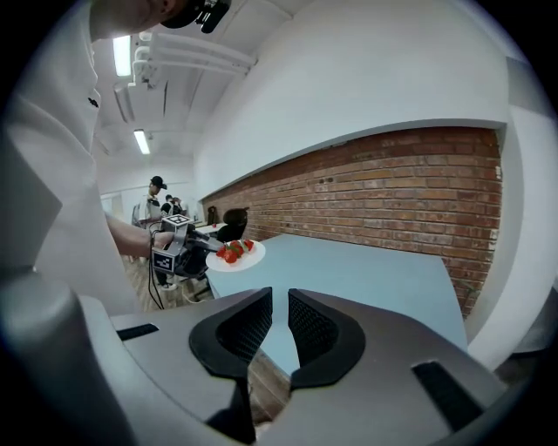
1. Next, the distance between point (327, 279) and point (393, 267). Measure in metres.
0.318 m
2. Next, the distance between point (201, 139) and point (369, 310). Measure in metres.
3.951 m
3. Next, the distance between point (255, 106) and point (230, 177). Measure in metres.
0.939 m
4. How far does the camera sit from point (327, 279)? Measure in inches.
19.7 in
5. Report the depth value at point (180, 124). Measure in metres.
2.046 m
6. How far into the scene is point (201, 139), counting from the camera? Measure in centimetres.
268.1 cm
